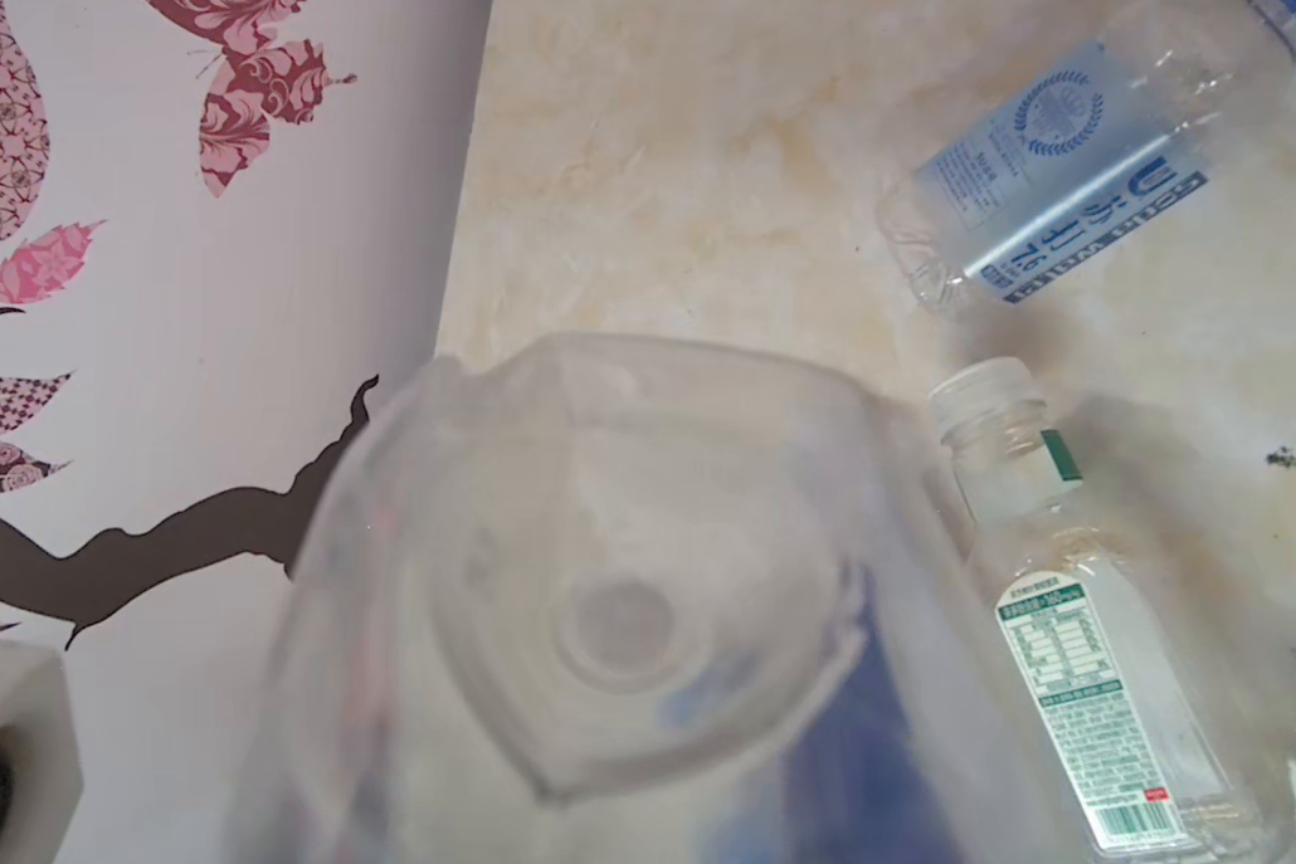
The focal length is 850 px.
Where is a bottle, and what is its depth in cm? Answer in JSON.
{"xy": [1085, 154], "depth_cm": 29.1}
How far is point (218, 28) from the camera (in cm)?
61.1
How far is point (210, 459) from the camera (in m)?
0.65
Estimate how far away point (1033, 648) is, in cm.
28.4
